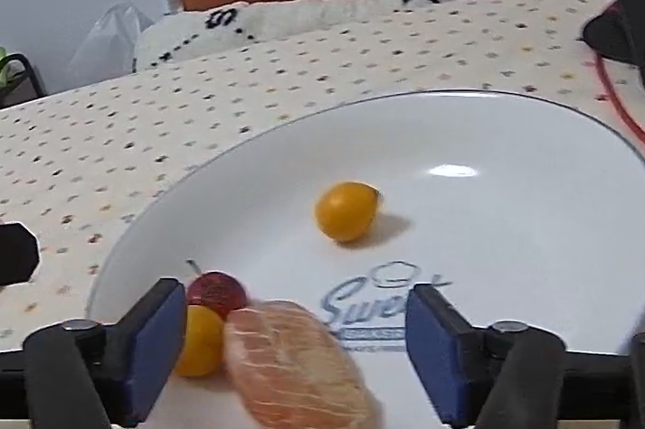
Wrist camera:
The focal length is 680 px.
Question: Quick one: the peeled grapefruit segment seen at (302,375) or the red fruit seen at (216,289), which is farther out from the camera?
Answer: The red fruit is the more distant one.

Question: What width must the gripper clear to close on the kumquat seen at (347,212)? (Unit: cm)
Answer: About 2.5 cm.

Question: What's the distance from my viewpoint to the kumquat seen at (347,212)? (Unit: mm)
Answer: Depth: 274 mm.

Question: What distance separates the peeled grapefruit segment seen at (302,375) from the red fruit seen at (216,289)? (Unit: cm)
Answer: About 5.9 cm, straight-line.

